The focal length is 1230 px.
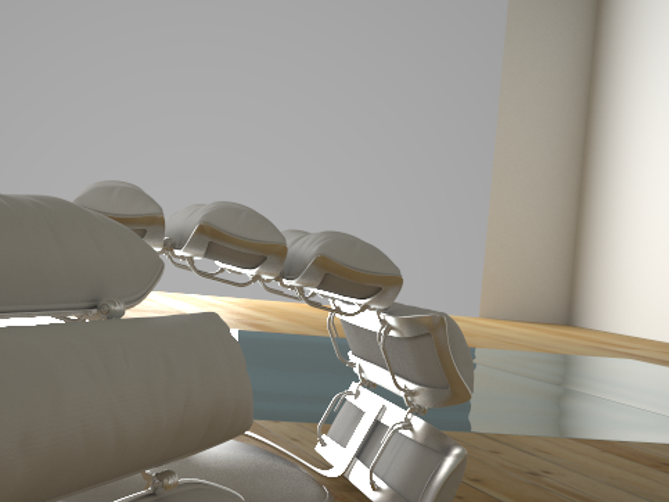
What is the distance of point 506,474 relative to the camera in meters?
2.23

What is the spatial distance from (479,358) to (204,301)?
2.50 metres

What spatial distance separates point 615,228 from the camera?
807 centimetres

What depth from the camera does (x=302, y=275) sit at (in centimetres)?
164

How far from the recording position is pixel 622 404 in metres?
3.66

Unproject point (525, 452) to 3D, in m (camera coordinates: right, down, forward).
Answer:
(0.38, 0.40, 2.52)

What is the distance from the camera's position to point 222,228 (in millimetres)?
1583

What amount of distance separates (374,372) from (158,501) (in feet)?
3.00

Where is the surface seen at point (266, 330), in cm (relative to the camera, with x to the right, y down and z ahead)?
(-29, 34, 517)

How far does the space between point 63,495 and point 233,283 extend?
0.80 m

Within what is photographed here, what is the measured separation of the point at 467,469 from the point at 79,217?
1.33 m

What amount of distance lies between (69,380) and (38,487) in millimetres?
73

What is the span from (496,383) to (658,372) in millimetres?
1375

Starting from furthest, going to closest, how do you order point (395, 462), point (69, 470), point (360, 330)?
point (360, 330)
point (395, 462)
point (69, 470)

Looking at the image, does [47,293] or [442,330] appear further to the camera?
[442,330]

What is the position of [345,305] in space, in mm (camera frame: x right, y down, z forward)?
(16, 88, 1982)

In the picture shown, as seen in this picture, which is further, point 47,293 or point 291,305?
point 291,305

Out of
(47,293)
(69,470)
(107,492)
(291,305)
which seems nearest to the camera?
(69,470)

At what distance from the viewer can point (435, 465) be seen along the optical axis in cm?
167

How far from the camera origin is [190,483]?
1.14m

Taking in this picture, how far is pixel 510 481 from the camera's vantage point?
2169 millimetres

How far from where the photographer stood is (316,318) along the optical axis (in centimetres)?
642
